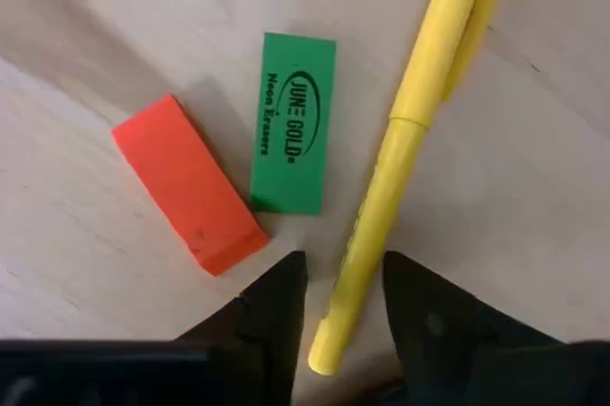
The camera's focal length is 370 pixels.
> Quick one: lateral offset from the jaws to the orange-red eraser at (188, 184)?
It's 1.7 inches left.
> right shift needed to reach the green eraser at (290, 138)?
No
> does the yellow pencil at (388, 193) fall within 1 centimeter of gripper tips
No
